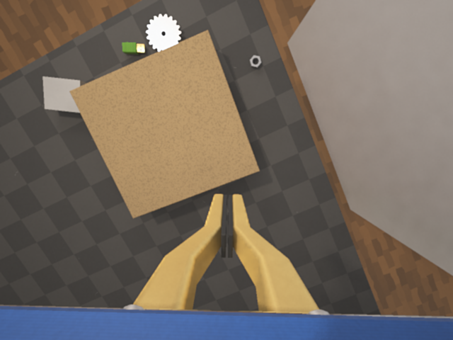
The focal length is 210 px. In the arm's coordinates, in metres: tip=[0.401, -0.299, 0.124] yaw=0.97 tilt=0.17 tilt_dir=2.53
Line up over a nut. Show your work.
Nut: pixel (255, 58)
Spot straight below the gripper: (228, 155)
Offset right in the image ≈ 0.040 m
Offset up in the image ≈ 0.154 m
Image right, in the arm's axes = (cos(yaw), sin(yaw)) = (cos(0.97), sin(0.97)) = (0.565, 0.825)
Image up, in the arm's axes = (-sin(yaw), cos(yaw)) = (-0.825, 0.565)
Move = offset right × image right + offset up × image up = 0.040 × (0.565, 0.825) + 0.154 × (-0.825, 0.565) = (-0.104, 0.120) m
Goal = tip + move = (0.401, -0.299) + (-0.104, 0.120) = (0.297, -0.179) m
Length of the move = √((-0.104)² + 0.120²) = 0.159 m
Lined up already (within 0.02 m)? 0.159 ≥ 0.02, so no
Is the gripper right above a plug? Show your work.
Plug: pixel (133, 48)
Spot straight below the gripper: (228, 155)
Offset right in the image ≈ -0.157 m
Offset up in the image ≈ 0.164 m
Image right, in the arm's axes = (cos(yaw), sin(yaw)) = (cos(0.97), sin(0.97)) = (0.565, 0.825)
Image up, in the arm's axes = (-sin(yaw), cos(yaw)) = (-0.825, 0.565)
Move = offset right × image right + offset up × image up = -0.157 × (0.565, 0.825) + 0.164 × (-0.825, 0.565) = (-0.224, -0.037) m
Goal = tip + move = (0.401, -0.299) + (-0.224, -0.037) = (0.177, -0.336) m
Length of the move = √((-0.224)² + (-0.037)²) = 0.227 m
Lined up (within 0.02 m)? 0.227 ≥ 0.02, so no
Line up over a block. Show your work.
Block: pixel (60, 93)
Spot straight below the gripper: (228, 155)
Offset right in the image ≈ -0.272 m
Offset up in the image ≈ 0.090 m
Image right, in the arm's axes = (cos(yaw), sin(yaw)) = (cos(0.97), sin(0.97)) = (0.565, 0.825)
Image up, in the arm's axes = (-sin(yaw), cos(yaw)) = (-0.825, 0.565)
Move = offset right × image right + offset up × image up = -0.272 × (0.565, 0.825) + 0.090 × (-0.825, 0.565) = (-0.228, -0.174) m
Goal = tip + move = (0.401, -0.299) + (-0.228, -0.174) = (0.173, -0.473) m
Length of the move = √((-0.228)² + (-0.174)²) = 0.287 m
Lined up already (within 0.02 m)? 0.287 ≥ 0.02, so no
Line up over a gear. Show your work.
Gear: pixel (162, 30)
Spot straight below the gripper: (228, 155)
Offset right in the image ≈ -0.108 m
Offset up in the image ≈ 0.190 m
Image right, in the arm's axes = (cos(yaw), sin(yaw)) = (cos(0.97), sin(0.97)) = (0.565, 0.825)
Image up, in the arm's axes = (-sin(yaw), cos(yaw)) = (-0.825, 0.565)
Move = offset right × image right + offset up × image up = -0.108 × (0.565, 0.825) + 0.190 × (-0.825, 0.565) = (-0.218, 0.018) m
Goal = tip + move = (0.401, -0.299) + (-0.218, 0.018) = (0.183, -0.281) m
Length of the move = √((-0.218)² + 0.018²) = 0.219 m
Lined up already (within 0.02 m)? 0.219 ≥ 0.02, so no
